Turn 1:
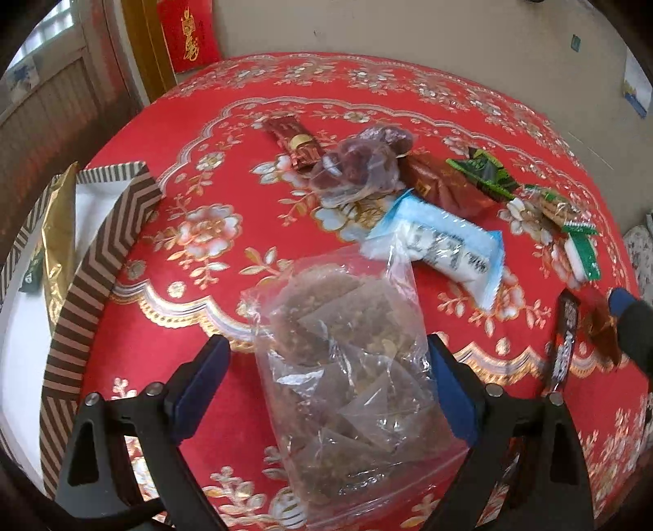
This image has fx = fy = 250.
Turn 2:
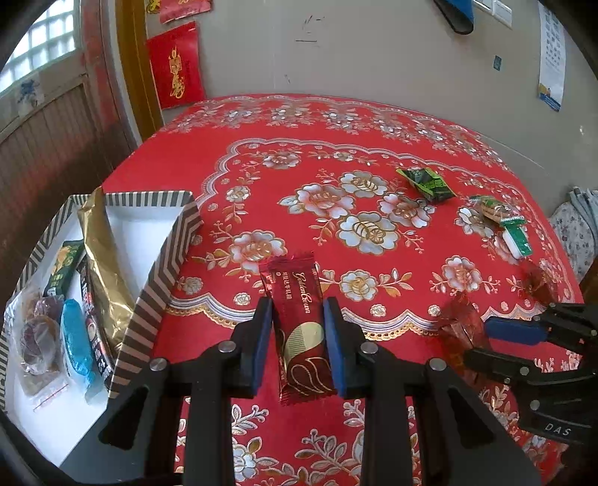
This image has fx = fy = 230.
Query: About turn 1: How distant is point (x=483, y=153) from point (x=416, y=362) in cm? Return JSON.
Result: {"value_cm": 18}
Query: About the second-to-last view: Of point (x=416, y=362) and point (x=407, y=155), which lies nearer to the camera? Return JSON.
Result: {"value": "point (x=416, y=362)"}
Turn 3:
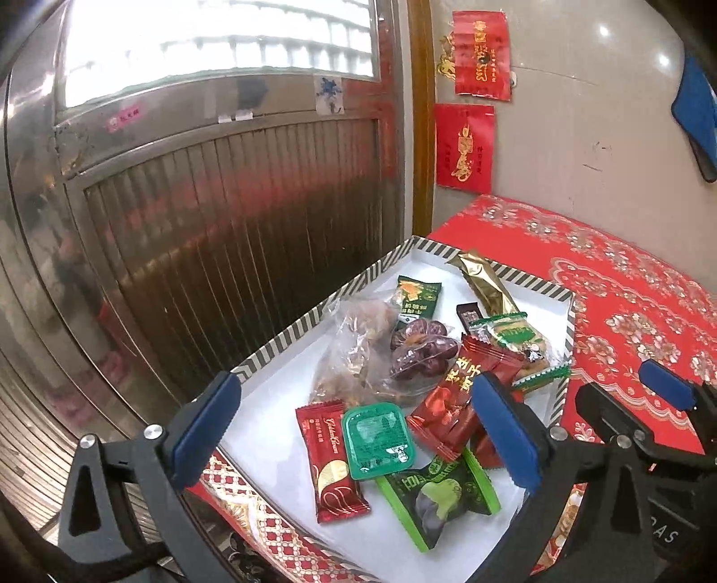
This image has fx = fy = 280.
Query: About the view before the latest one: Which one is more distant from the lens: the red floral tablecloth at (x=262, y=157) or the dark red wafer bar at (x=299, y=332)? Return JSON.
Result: {"value": "red floral tablecloth"}
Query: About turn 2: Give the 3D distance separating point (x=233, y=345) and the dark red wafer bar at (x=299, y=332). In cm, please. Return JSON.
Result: {"value_cm": 4}
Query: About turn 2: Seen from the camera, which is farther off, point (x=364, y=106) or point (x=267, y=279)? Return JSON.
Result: {"value": "point (x=364, y=106)"}
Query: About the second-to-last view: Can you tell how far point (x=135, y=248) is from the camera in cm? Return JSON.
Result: {"value_cm": 19}
